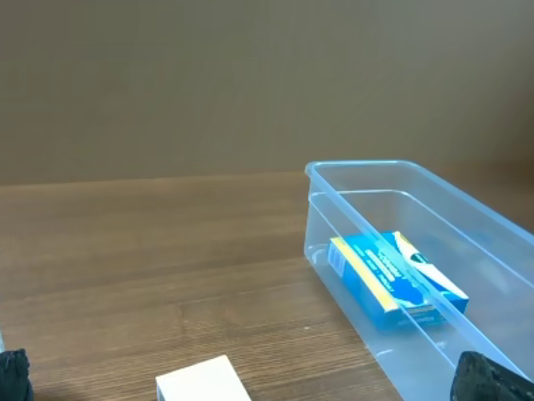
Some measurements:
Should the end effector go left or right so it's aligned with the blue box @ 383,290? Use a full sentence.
The side of the gripper that the blue box @ 383,290 is on is the right.
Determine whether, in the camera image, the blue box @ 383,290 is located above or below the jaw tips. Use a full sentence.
The blue box @ 383,290 appears above the jaw tips in the camera image.
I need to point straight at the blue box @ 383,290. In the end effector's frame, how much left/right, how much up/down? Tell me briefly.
You'd move 10.6 centimeters right and 12.5 centimeters down.
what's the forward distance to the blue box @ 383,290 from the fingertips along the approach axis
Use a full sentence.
Along the tool axis, the blue box @ 383,290 sits beyond the tool tip by 20.6 centimeters.
